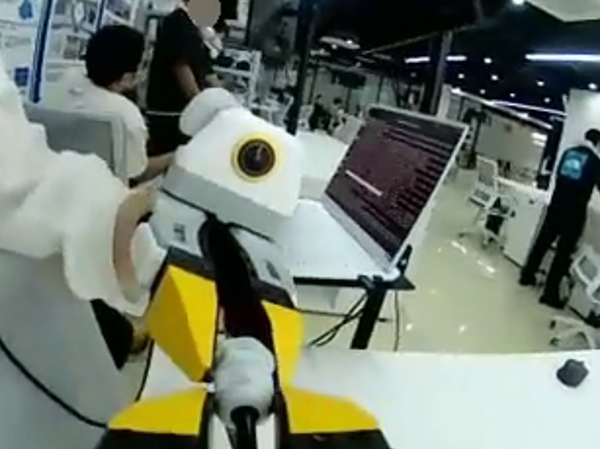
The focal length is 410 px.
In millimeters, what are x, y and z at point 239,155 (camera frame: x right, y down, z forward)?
(-35, -40, 235)

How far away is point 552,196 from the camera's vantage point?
10.178 feet

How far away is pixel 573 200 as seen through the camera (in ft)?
9.361

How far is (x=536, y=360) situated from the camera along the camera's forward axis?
0.732 m

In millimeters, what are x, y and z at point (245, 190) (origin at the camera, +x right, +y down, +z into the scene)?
(-32, -20, 243)

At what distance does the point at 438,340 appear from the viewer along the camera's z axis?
2.261m

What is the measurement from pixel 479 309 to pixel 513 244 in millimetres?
1585

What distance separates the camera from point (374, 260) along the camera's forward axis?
64.0cm

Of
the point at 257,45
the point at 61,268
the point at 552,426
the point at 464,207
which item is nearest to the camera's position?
the point at 61,268

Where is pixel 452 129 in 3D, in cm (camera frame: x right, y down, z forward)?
(23.1, -13.8, 57.7)

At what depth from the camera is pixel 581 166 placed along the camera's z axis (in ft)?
9.120

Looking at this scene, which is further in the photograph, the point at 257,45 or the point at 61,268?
the point at 257,45

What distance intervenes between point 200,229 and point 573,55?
18.114ft

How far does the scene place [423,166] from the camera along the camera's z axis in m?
0.614

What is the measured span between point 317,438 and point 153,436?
37 millimetres

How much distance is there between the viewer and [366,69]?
4.607 metres

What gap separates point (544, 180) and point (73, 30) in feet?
18.888

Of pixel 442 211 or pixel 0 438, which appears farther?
pixel 442 211

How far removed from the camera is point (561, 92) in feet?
16.651

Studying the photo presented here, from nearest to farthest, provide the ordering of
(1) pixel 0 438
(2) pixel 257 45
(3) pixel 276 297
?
(3) pixel 276 297 < (1) pixel 0 438 < (2) pixel 257 45

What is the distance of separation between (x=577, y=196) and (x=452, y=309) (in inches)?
57.53

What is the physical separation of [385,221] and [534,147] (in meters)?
5.600

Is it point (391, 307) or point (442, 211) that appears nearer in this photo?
point (391, 307)
